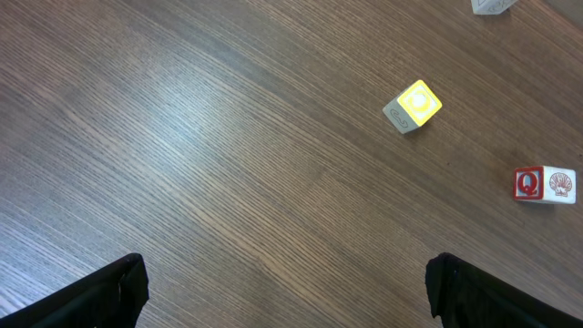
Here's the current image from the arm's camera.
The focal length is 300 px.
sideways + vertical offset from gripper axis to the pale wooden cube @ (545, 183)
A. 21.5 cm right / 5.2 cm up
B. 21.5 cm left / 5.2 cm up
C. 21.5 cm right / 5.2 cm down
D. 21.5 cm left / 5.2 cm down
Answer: C
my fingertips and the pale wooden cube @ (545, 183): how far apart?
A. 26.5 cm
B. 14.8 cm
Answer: A
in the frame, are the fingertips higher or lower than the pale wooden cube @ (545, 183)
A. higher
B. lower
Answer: B
